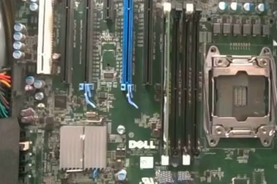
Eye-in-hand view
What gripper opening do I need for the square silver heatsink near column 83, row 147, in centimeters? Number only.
4.5

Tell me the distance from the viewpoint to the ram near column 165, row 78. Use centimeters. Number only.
28.6

